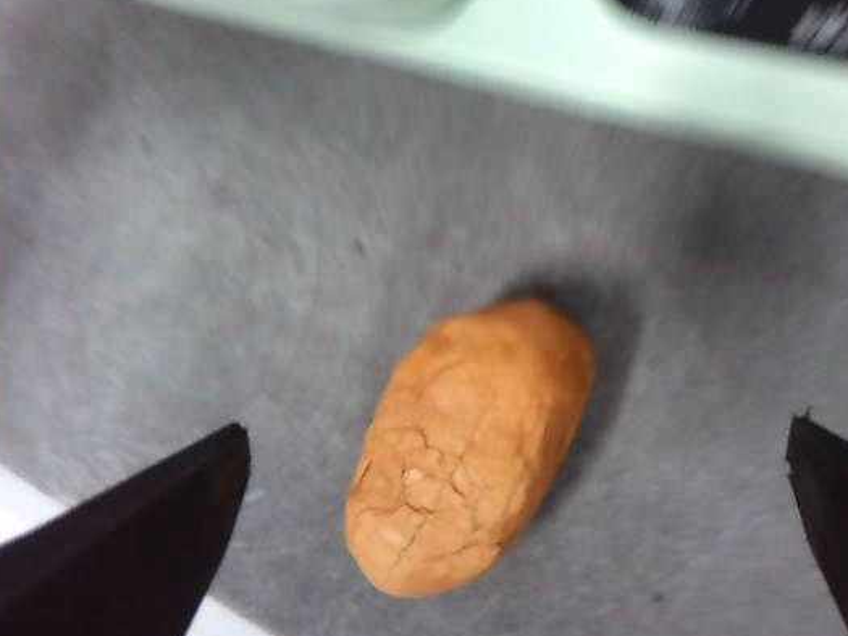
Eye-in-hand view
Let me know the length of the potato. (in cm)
around 8.7cm
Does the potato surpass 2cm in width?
yes
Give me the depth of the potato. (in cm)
Around 19.0cm.
